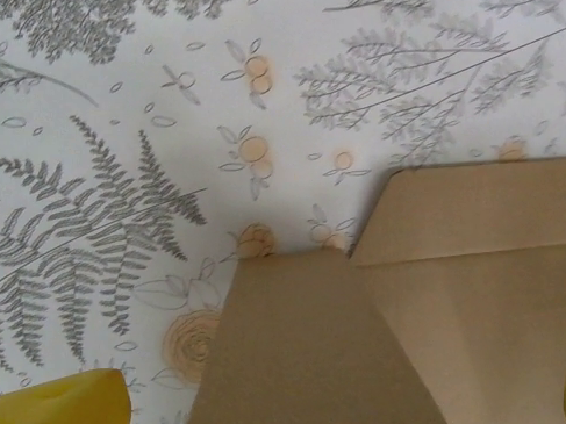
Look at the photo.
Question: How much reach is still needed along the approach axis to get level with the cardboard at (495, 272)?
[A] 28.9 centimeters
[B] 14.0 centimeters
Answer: [B]

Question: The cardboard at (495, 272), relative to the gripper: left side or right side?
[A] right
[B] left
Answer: [A]

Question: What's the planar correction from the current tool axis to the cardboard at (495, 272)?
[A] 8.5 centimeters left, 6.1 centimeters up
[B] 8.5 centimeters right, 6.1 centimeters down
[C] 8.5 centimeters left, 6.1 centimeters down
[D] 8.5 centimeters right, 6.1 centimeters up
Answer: [B]

